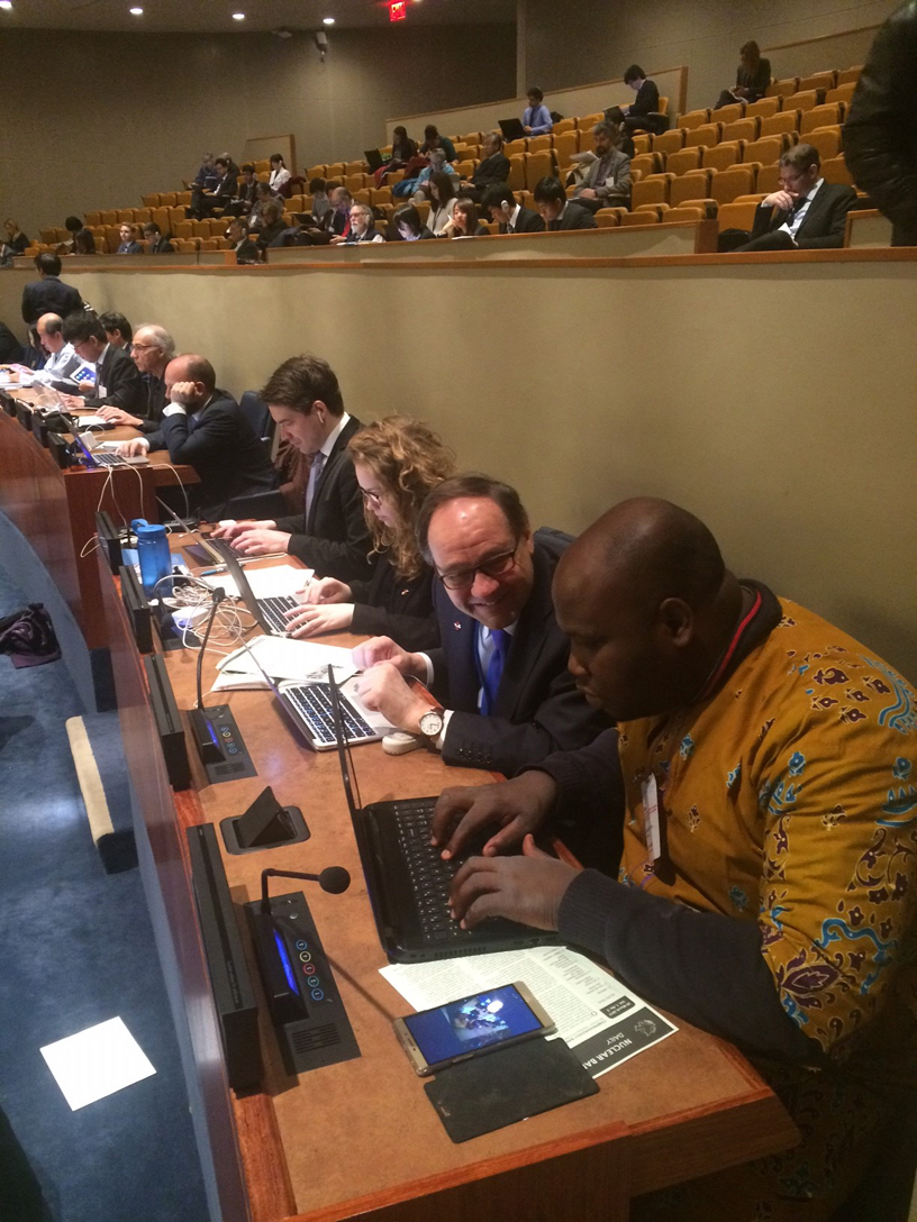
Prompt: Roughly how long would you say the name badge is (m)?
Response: Approximately 0.08 m.

